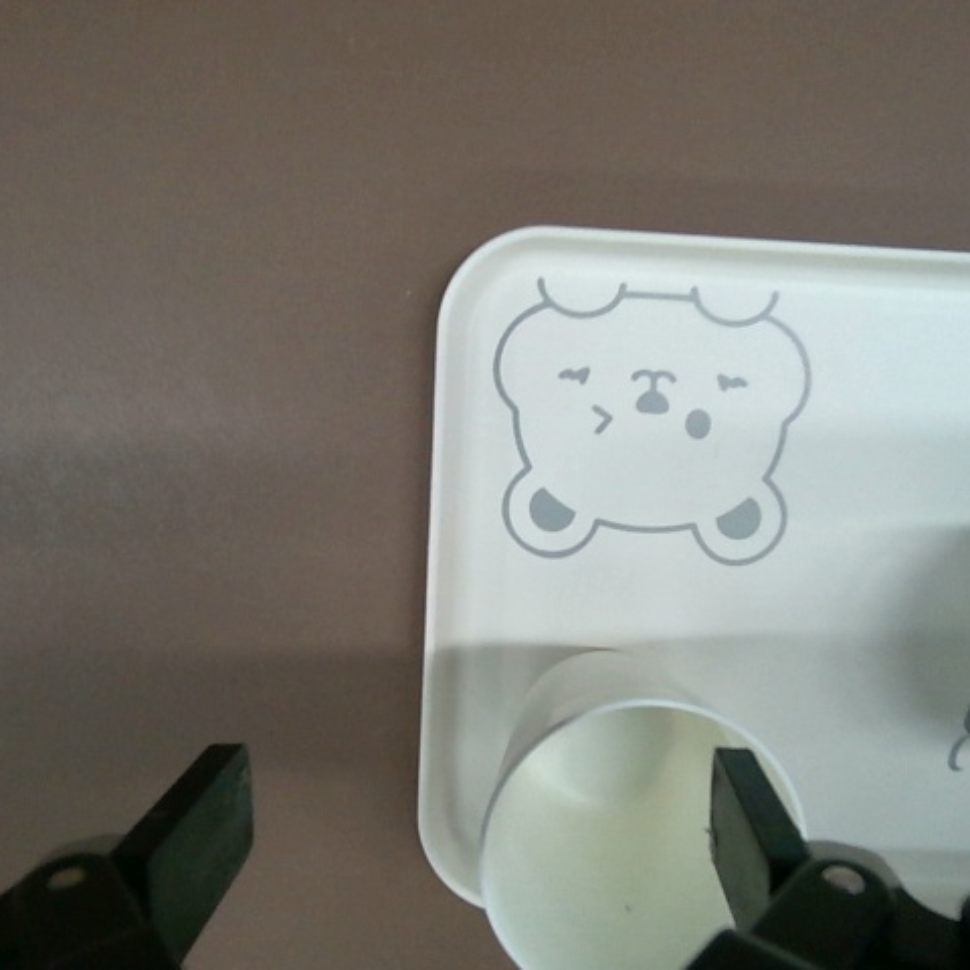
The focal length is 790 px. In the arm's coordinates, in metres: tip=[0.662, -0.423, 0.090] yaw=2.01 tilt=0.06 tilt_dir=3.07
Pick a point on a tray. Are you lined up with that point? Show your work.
Tray: pixel (772, 465)
Spot straight below the gripper: (490, 672)
Error right in the image ≈ 0.095 m
Error up in the image ≈ 0.066 m
Image right, in the arm's axes = (cos(yaw), sin(yaw)) = (cos(2.01), sin(2.01)) = (-0.425, 0.905)
Image up, in the arm's axes = (-sin(yaw), cos(yaw)) = (-0.905, -0.425)
Move = error right × image right + error up × image up = 0.095 × (-0.425, 0.905) + 0.066 × (-0.905, -0.425) = (-0.100, 0.058) m
Goal = tip + move = (0.662, -0.423) + (-0.100, 0.058) = (0.562, -0.365) m
Length of the move = √((-0.100)² + 0.058²) = 0.116 m
Lined up (within 0.02 m)? 0.116 ≥ 0.02, so no
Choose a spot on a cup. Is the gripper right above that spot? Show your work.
Cup: pixel (597, 878)
Spot straight below the gripper: (490, 672)
Error right in the image ≈ 0.031 m
Error up in the image ≈ -0.053 m
Image right, in the arm's axes = (cos(yaw), sin(yaw)) = (cos(2.01), sin(2.01)) = (-0.425, 0.905)
Image up, in the arm's axes = (-sin(yaw), cos(yaw)) = (-0.905, -0.425)
Move = error right × image right + error up × image up = 0.031 × (-0.425, 0.905) + (-0.053) × (-0.905, -0.425) = (0.035, 0.051) m
Goal = tip + move = (0.662, -0.423) + (0.035, 0.051) = (0.697, -0.372) m
Length of the move = √(0.035² + 0.051²) = 0.062 m
Lined up (within 0.02 m)? 0.062 ≥ 0.02, so no
